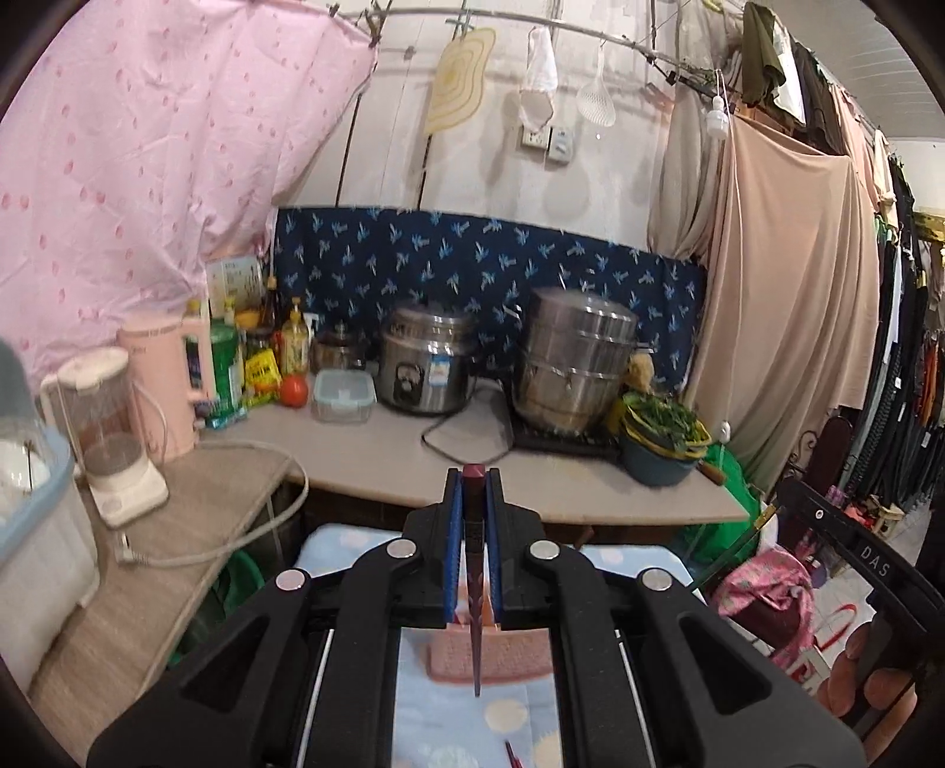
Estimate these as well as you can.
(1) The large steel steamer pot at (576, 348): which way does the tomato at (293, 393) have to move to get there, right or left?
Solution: Right
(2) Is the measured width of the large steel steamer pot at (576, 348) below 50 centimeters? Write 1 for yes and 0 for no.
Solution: 1
